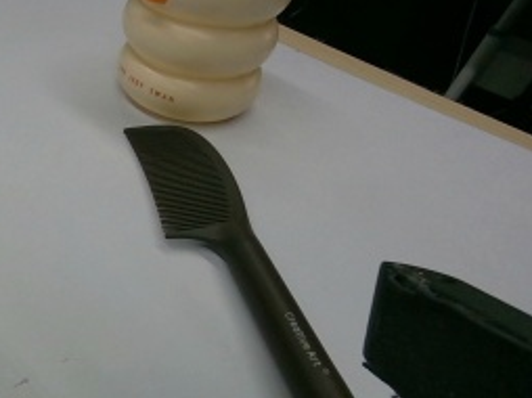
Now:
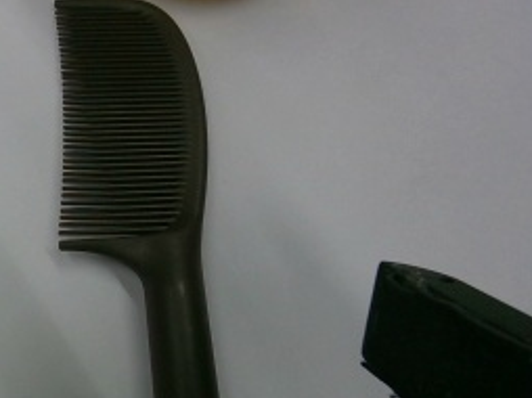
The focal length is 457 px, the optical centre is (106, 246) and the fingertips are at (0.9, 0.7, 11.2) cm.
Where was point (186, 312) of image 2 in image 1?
[256, 260]
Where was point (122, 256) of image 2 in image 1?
[204, 237]
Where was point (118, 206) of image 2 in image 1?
[193, 213]
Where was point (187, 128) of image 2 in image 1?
[222, 175]
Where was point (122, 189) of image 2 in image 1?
[192, 205]
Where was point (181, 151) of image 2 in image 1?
[222, 185]
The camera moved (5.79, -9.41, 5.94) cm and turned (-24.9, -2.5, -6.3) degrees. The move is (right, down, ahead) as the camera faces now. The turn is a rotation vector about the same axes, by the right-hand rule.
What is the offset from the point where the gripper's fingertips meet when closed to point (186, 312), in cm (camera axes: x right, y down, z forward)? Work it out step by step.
In image 1: (256, 260)
Lens distortion: small
With the camera's turn undone = (256, 260) rotated by (24.9, 2.5, 6.3) degrees = (301, 70)
Shift in y = 70 - 312 = -242 px
Pixels from centre = 70 - 246 = -176 px
Depth = (focal length * move down - pixels from centre * move ahead) / shift = (457 * (-9.41) - (-176) * 5.94) / (-242) = (-4300.37 - (-1045.44)) / (-242) = -3254.93 / (-242) = 13.5 cm
Right of the camera = (x - centre x) * depth / focal length = (186 - 106) * 13.5 / 457 = 2.4 cm
Down from the camera = (y - centre y) * depth / focal length = (312 - 246) * 13.5 / 457 = 1.9 cm
From the fingertips = (right, down, depth) - fingertips = (2.4, 1.9, 13.5) - (0.9, 0.7, 11.2) = (1.5, 1.2, 2.3) cm
Would closing now pinch that exact spot? no
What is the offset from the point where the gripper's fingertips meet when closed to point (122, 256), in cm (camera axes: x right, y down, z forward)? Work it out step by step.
In image 1: (204, 237)
Lens distortion: small
With the camera's turn undone = (204, 237) rotated by (24.9, 2.5, 6.3) degrees = (249, 36)
Shift in y = 36 - 256 = -220 px
Pixels from centre = 36 - 246 = -210 px
Depth = (focal length * move down - pixels from centre * move ahead) / shift = (457 * (-9.41) - (-210) * 5.94) / (-220) = (-4300.37 - (-1247.4)) / (-220) = -3052.97 / (-220) = 13.9 cm
Right of the camera = (x - centre x) * depth / focal length = (122 - 106) * 13.9 / 457 = 0.5 cm
Down from the camera = (y - centre y) * depth / focal length = (256 - 246) * 13.9 / 457 = 0.3 cm
From the fingertips = (right, down, depth) - fingertips = (0.5, 0.3, 13.9) - (0.9, 0.7, 11.2) = (-0.4, -0.4, 2.7) cm
Would closing now pinch that exact spot? no
